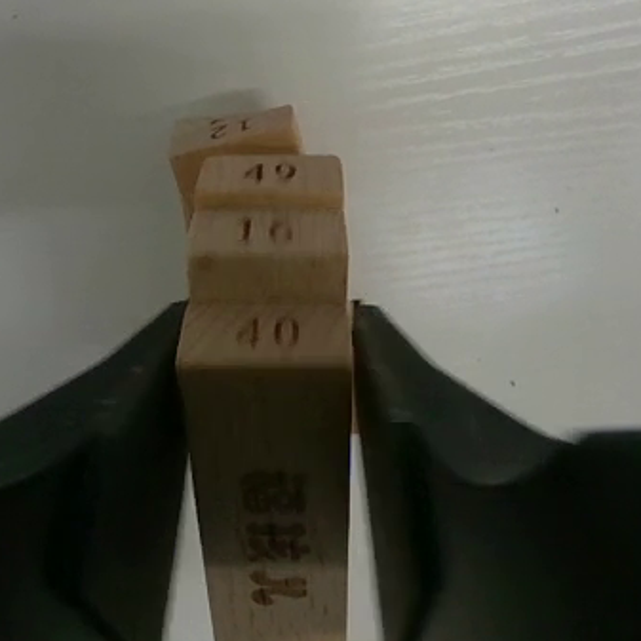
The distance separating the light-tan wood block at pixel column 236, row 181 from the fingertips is 3.5 cm.
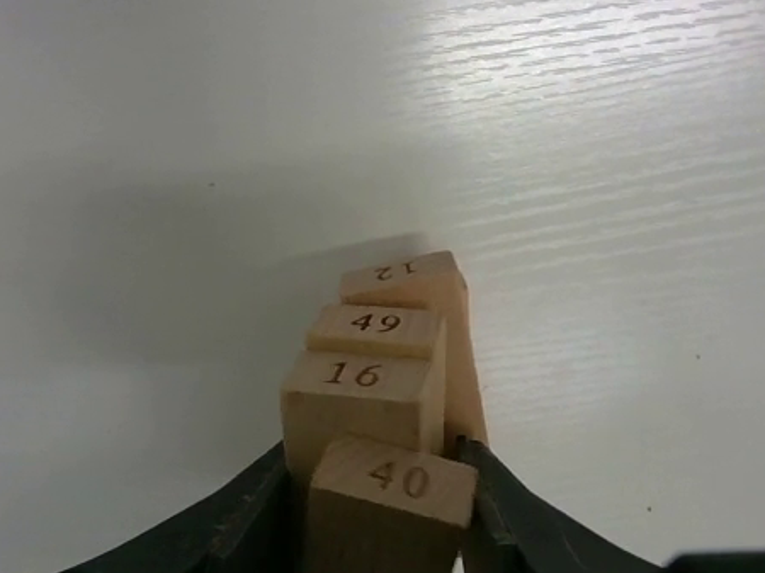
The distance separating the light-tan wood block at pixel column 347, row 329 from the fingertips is 3.8 cm.
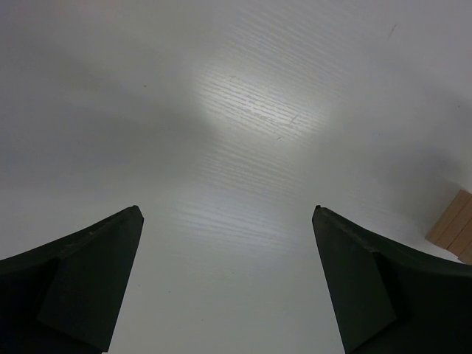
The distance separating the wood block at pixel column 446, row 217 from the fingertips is 33.5 cm.
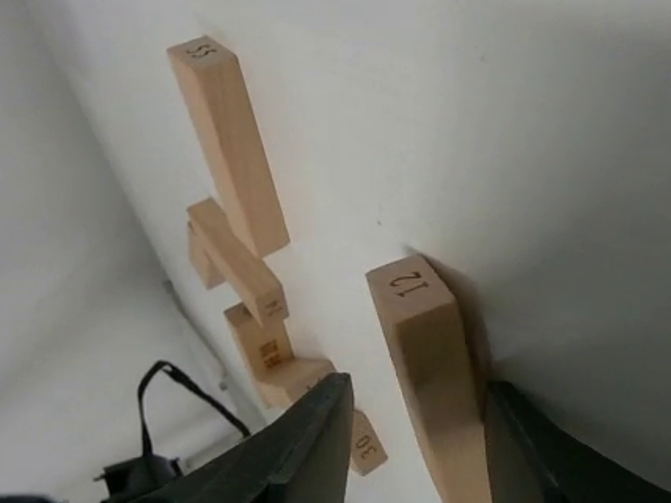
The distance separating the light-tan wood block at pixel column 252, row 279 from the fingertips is 16.0 cm.
